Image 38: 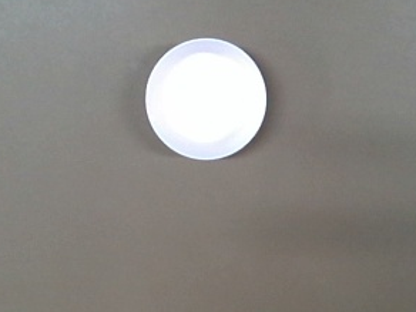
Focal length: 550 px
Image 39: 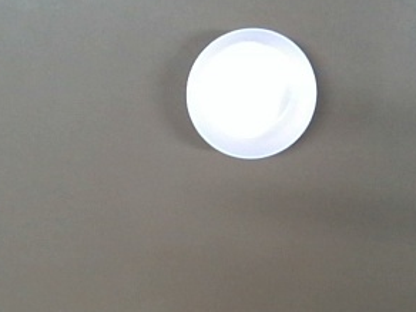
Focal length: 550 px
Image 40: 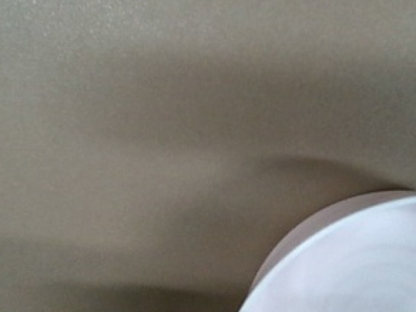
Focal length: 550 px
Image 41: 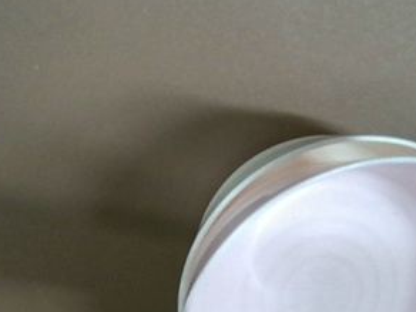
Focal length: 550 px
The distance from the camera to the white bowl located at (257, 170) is 196 mm.
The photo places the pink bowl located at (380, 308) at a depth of 207 mm.
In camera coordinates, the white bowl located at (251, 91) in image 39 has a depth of 545 mm.
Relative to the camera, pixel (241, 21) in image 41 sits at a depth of 205 mm.
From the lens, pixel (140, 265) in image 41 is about 222 mm away.
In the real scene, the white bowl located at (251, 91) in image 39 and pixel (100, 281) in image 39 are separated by 260 mm, point to point.
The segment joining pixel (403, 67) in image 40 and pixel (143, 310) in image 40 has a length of 123 mm.
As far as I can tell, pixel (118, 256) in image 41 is 220 mm from the camera.
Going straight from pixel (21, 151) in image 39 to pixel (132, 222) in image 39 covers 136 mm.
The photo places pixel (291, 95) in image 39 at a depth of 542 mm.
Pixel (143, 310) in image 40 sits 198 mm from the camera.
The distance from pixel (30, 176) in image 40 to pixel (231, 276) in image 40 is 78 mm.
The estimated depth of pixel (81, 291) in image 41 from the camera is 222 mm.
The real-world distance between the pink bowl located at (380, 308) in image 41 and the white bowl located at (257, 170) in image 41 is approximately 73 mm.
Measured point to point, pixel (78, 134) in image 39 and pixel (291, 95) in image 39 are 217 mm apart.
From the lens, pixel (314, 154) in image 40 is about 188 mm away.
